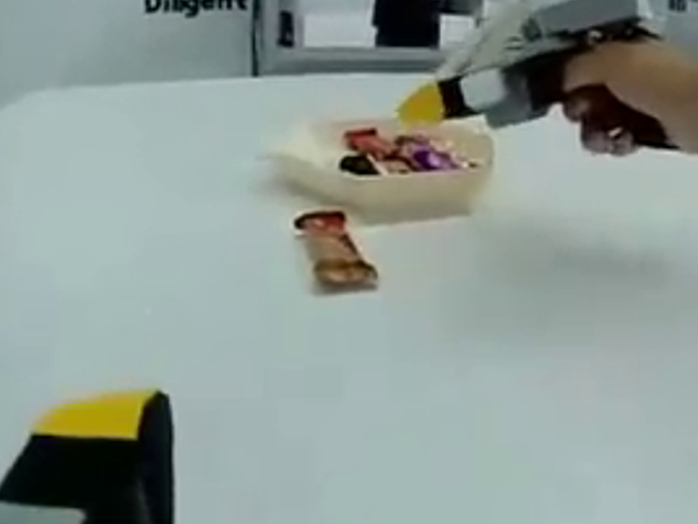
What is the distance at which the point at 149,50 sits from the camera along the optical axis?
2.386m

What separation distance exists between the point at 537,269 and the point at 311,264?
0.470 feet

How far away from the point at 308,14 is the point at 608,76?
2.067m

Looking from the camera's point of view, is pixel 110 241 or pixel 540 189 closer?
pixel 110 241

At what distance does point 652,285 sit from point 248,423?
252mm

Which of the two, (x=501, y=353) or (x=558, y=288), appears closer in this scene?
(x=501, y=353)

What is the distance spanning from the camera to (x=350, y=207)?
1.424 ft

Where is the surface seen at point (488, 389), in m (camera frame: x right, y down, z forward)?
(0.060, 0.058, 0.236)

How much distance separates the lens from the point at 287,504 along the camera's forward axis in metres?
0.182

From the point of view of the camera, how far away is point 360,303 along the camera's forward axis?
307mm

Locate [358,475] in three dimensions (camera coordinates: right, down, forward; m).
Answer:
(0.001, 0.080, 0.195)

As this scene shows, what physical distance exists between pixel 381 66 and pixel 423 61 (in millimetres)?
204

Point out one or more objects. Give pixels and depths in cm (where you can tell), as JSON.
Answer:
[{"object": "wrapped snack bar", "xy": [334, 254], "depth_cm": 33.0}, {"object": "white table", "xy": [457, 363], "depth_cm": 25.5}, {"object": "shallow cream container", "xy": [373, 173]}]

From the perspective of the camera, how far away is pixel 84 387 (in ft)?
0.761

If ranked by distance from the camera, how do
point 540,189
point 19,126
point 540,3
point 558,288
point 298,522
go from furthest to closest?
point 19,126 → point 540,189 → point 558,288 → point 540,3 → point 298,522

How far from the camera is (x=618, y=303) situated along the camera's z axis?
11.54 inches

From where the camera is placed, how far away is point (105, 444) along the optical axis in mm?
92

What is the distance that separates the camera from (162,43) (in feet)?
7.854
